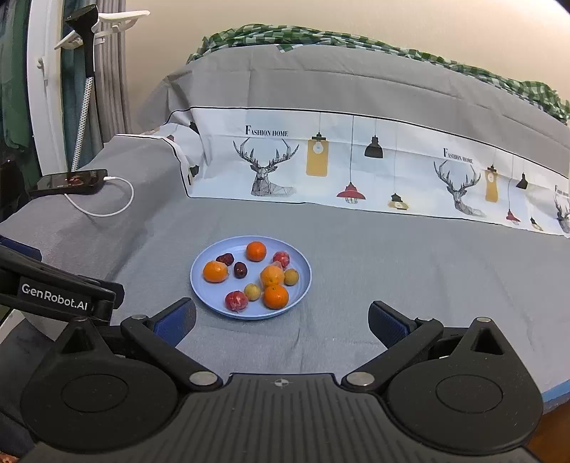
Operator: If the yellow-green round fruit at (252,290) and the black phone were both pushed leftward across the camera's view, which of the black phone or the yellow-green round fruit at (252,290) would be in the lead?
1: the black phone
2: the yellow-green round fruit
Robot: 1
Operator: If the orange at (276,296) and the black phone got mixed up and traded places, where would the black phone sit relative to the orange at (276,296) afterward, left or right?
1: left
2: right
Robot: 2
